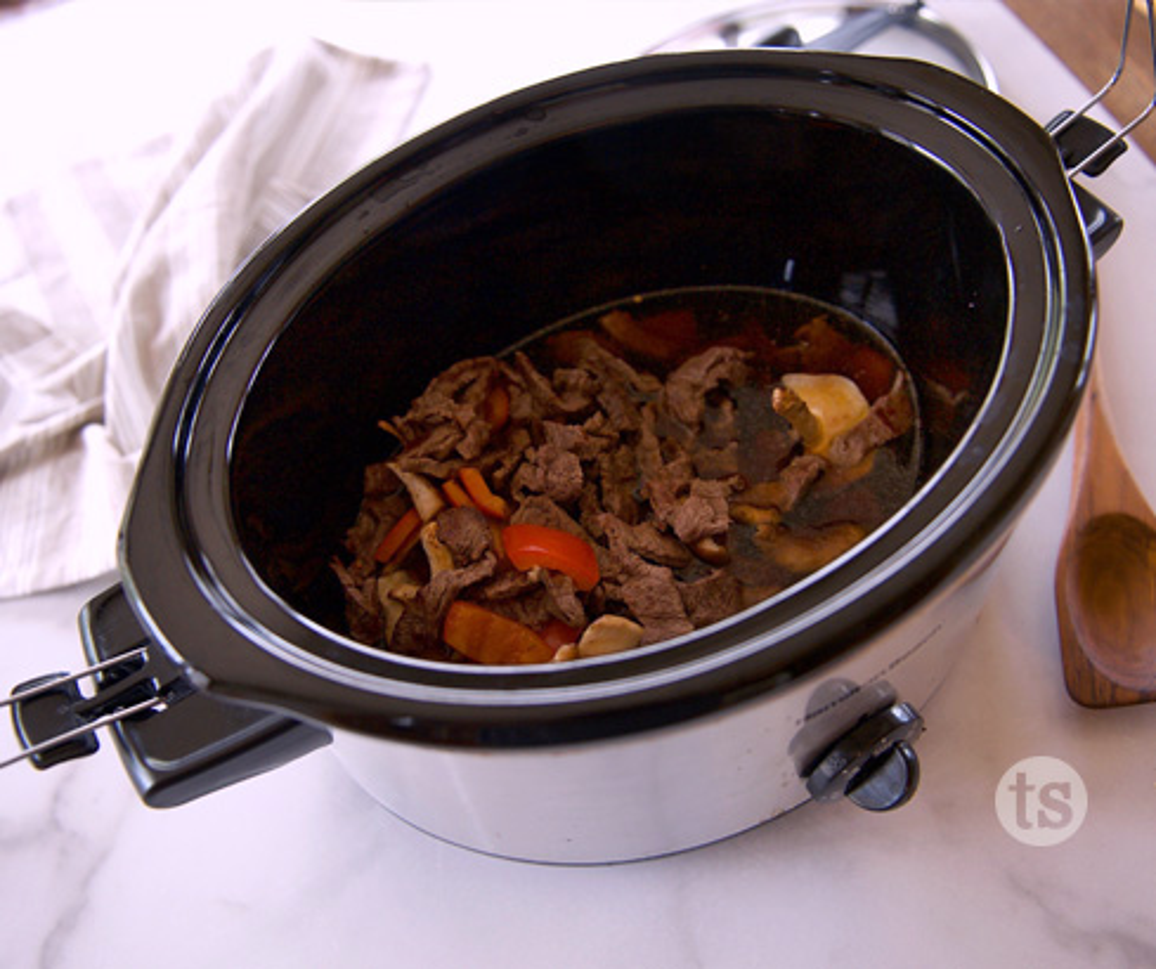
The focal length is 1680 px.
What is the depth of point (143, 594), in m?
0.572
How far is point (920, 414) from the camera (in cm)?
72.6
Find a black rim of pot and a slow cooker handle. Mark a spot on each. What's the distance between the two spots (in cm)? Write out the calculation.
Black rim of pot: at (703, 662), depth: about 53.3 cm
Slow cooker handle: at (150, 714), depth: about 57.5 cm
Difference across the image: about 18.7 cm
Depth difference = 57.5 - 53.3 = 4.2 cm
Distance = sqrt(difference across the image^2 + depth difference^2) = sqrt(18.7^2 + 4.2^2) = 19.2 cm
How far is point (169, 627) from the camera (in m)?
0.563
